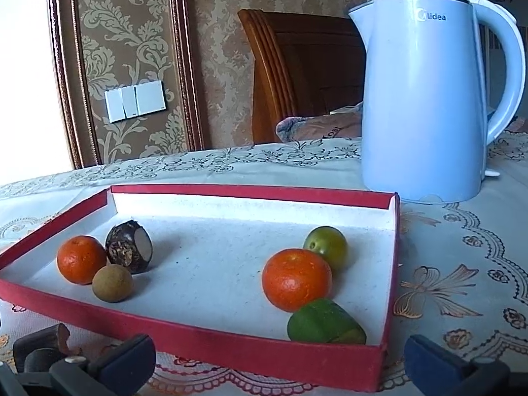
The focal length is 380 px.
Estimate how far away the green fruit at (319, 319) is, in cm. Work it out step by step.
Real size ≈ 3.5 cm
Opposite edges: (289, 319), (356, 321)
Size in pixels = √((356 - 289)² + (321 - 319)²) = 67 px
Depth = focal length × real size / size in pixels = 380 × 3.5 / 67 = 19.9 cm
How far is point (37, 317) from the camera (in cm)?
25.1
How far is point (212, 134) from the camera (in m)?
1.22
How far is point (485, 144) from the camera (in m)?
0.38
